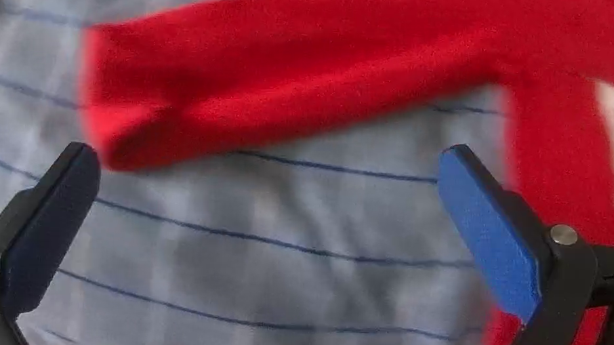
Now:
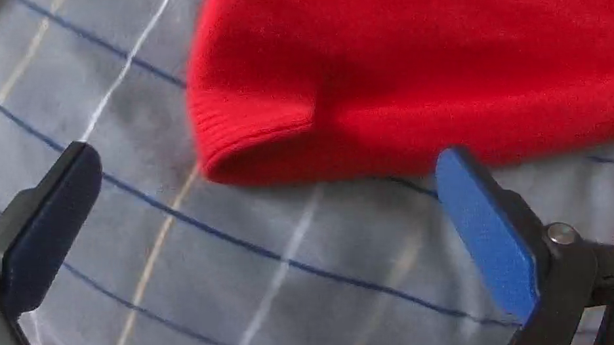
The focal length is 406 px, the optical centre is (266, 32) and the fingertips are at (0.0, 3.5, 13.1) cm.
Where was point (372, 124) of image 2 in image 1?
[214, 113]
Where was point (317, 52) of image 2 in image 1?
[169, 69]
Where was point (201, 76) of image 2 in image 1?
[92, 100]
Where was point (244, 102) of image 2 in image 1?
[121, 113]
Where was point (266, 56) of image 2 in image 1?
[132, 78]
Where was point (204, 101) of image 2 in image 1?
[96, 117]
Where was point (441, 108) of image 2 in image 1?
[271, 94]
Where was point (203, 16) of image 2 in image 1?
[88, 59]
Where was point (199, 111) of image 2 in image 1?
[94, 124]
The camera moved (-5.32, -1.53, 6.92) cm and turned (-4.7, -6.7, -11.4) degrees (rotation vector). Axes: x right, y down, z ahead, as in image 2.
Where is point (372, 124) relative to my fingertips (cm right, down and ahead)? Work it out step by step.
In image 1: (214, 113)
Lens distortion: small
Without the rotation = (214, 113) rotated by (4.7, 6.7, 11.4) degrees = (250, 71)
Shift in x = 250 - 372 = -122 px
Pixels from centre = 250 - 266 = -16 px
Depth = (focal length * move right - pixels from centre * move ahead) / shift = (406 * (-5.32) - (-16) * 6.92) / (-122) = (-2159.92 - (-110.72)) / (-122) = -2049.2 / (-122) = 16.8 cm
Right of the camera: about 4.6 cm
Down from the camera: about 3.9 cm
From the fingertips = (right, down, depth) - fingertips = (4.6, 3.9, 16.8) - (0.0, 3.5, 13.1) = (4.6, 0.4, 3.7) cm
Between the fingers? no
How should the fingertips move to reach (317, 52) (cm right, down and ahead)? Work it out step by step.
In image 1: (169, 69)
Lens distortion: small
Without the rotation = (169, 69) rotated by (4.7, 6.7, 11.4) degrees = (216, 21)
Shift in x = 216 - 317 = -101 px
Pixels from centre = 216 - 266 = -50 px
Depth = (focal length * move right - pixels from centre * move ahead) / shift = (406 * (-5.32) - (-50) * 6.92) / (-101) = (-2159.92 - (-346)) / (-101) = -1813.92 / (-101) = 18.0 cm
Right of the camera = (x - centre x) * depth / focal length = (317 - 266) * 18.0 / 406 = 2.3 cm
Down from the camera = (y - centre y) * depth / focal length = (52 - 32) * 18.0 / 406 = 0.9 cm
From the fingertips = (right, down, depth) - fingertips = (2.3, 0.9, 18.0) - (0.0, 3.5, 13.1) = (2.3, -2.6, 4.9) cm
Between the fingers? no
